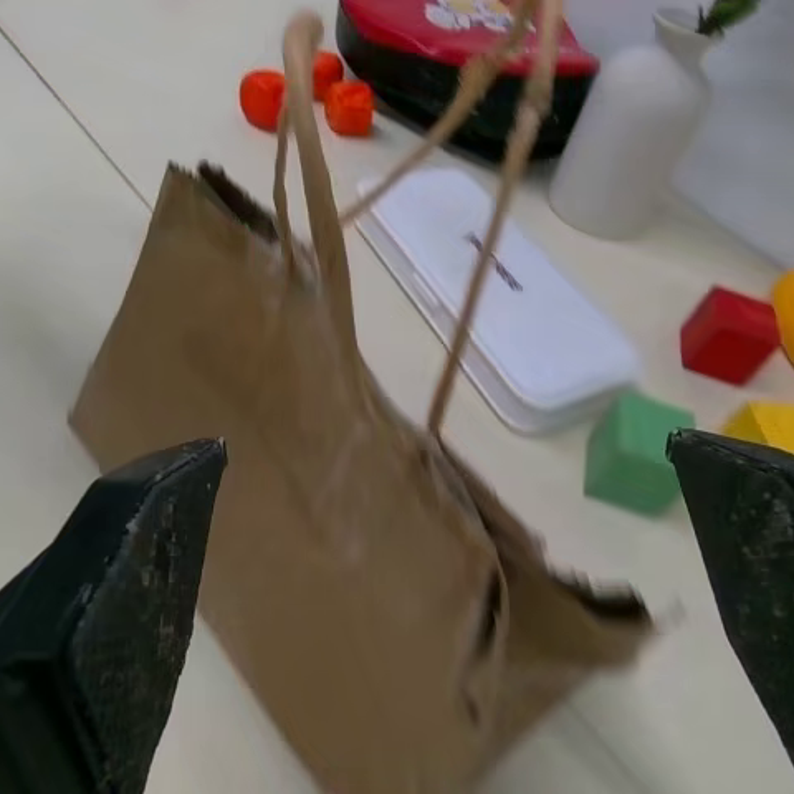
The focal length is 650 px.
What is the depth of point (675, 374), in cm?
42.3
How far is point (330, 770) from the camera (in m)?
0.21
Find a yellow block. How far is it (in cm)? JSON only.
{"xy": [789, 429], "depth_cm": 34.5}
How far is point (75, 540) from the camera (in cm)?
6.8
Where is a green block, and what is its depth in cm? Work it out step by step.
Location: (631, 475)
Edge pixels: (621, 505), (655, 401)
Size in the image = √((655 - 621)² + (505 - 401)²) = 109 px
True size ≈ 5.6 cm
Depth = focal length · true size / size in the image = 650 · 5.6 / 109 = 33.4 cm
